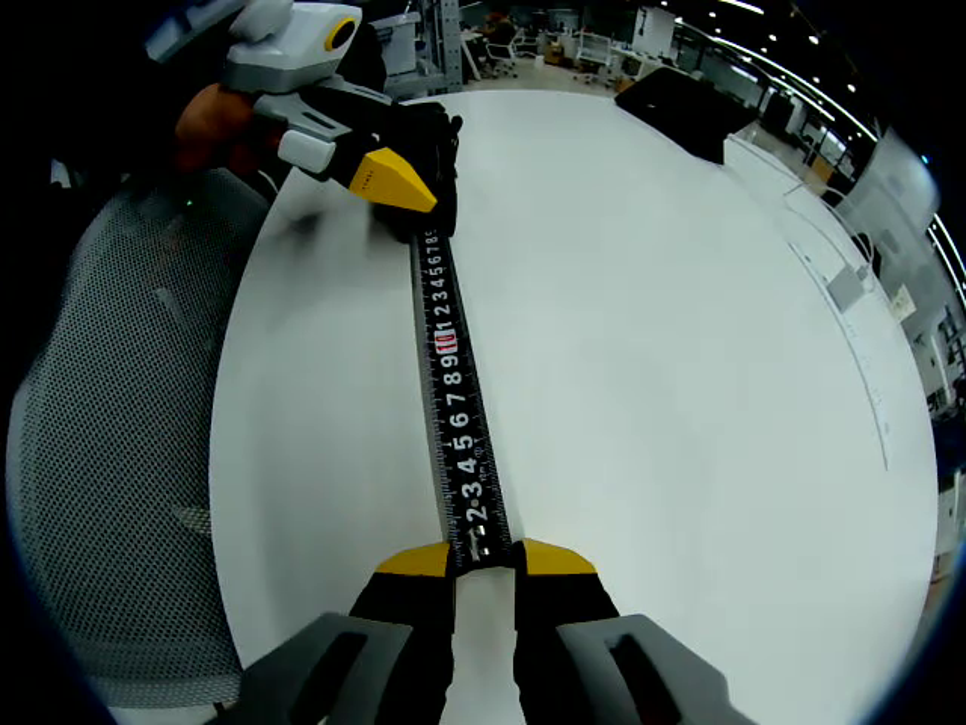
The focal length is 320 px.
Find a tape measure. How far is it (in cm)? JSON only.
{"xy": [464, 467], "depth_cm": 11.7}
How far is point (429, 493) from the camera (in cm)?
13.2
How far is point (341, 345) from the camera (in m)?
0.164
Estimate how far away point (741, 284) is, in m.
0.183
